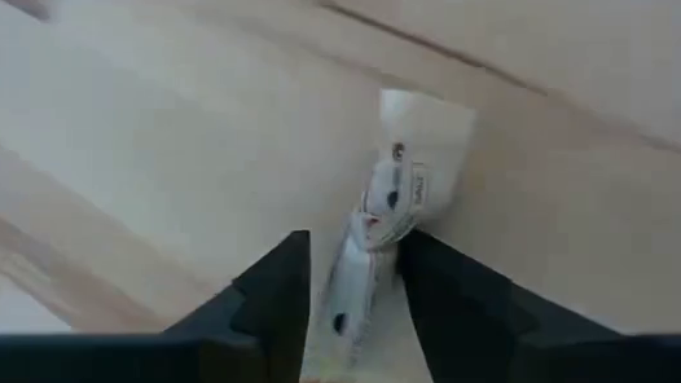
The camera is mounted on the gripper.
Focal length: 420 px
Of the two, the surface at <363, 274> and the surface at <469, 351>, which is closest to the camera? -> surface at <469, 351>
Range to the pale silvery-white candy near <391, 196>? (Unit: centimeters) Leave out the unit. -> 9.8
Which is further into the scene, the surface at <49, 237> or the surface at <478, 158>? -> surface at <49, 237>
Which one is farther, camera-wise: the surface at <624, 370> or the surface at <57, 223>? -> surface at <57, 223>
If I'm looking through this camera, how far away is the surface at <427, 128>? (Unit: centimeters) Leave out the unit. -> 10.0
